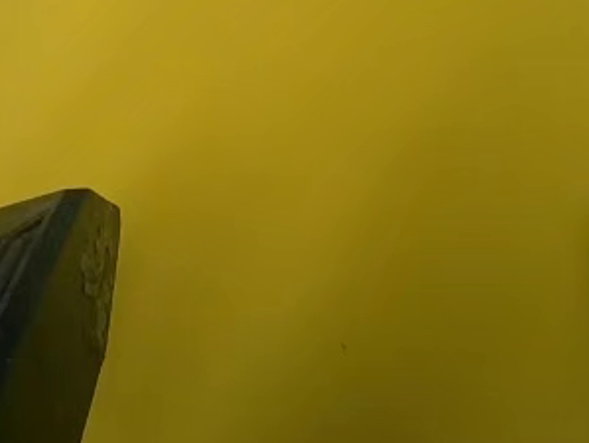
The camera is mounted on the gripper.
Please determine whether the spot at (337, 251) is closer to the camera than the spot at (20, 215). no
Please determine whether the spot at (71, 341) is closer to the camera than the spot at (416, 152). yes
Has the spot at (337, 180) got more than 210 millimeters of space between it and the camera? no
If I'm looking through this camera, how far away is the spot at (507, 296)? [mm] 100
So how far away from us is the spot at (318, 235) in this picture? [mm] 110
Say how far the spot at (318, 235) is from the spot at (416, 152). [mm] 19
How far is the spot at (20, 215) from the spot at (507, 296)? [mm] 59
